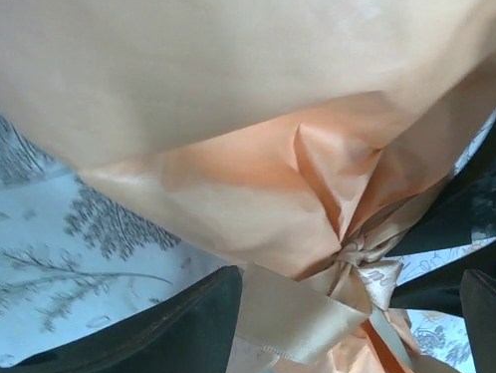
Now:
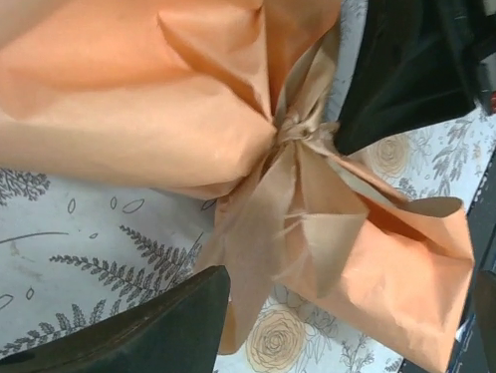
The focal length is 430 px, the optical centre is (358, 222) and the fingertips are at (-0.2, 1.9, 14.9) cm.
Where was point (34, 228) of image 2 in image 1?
[152, 272]
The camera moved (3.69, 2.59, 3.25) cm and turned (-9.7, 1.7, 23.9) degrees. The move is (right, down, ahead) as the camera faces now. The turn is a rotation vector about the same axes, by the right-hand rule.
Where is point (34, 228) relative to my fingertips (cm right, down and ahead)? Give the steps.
Match in image 1: (152, 272)
Lens distortion: small
Without the rotation = (152, 272) rotated by (9.7, -1.7, -23.9) degrees = (164, 282)
Disparity in x = 164 - 34 = 130 px
Pixels from centre = 164 - 358 = -194 px
Depth = (focal length * move right - pixels from centre * move ahead) / disparity = (430 * 3.69 - (-194) * 3.25) / 130 = (1586.7 - (-630.5)) / 130 = 2217.2 / 130 = 17.1 cm
Right of the camera: about -13.1 cm
Down from the camera: about 0.3 cm
From the fingertips = (right, down, depth) - fingertips = (-13.1, 0.3, 17.1) - (-0.2, 1.9, 14.9) = (-12.9, -1.6, 2.2) cm
Between the fingers? no
